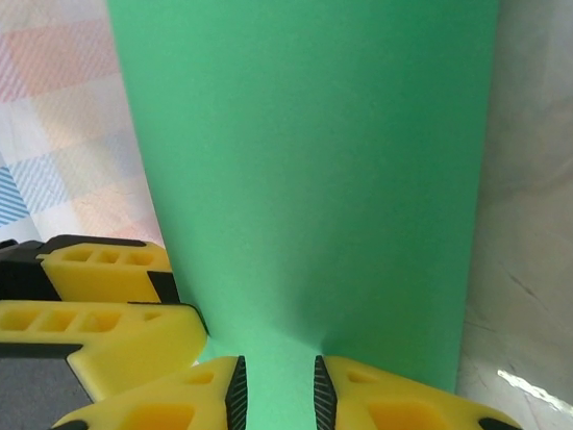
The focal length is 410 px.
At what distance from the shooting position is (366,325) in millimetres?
91

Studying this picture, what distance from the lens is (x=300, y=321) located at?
10.2cm

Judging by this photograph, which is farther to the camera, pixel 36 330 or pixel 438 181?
pixel 36 330

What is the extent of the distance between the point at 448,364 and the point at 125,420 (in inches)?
2.63

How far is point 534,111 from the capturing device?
63mm

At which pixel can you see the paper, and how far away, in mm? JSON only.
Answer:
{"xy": [309, 148], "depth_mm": 82}

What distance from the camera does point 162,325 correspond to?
0.386ft

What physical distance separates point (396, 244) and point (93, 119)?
18.8 cm

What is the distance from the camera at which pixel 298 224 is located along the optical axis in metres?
0.091

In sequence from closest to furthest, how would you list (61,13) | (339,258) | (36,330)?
(339,258) < (36,330) < (61,13)

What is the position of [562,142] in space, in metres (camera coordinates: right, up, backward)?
(0.041, 0.011, -0.062)

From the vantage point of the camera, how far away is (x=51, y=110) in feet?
0.872

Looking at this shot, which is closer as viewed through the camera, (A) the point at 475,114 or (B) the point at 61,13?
(A) the point at 475,114

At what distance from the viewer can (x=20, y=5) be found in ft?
0.732

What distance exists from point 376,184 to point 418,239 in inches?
0.51

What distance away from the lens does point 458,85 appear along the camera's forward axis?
6.5 centimetres

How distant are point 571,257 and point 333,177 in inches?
1.67

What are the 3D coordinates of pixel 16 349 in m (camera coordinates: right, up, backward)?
(-0.071, -0.035, -0.103)
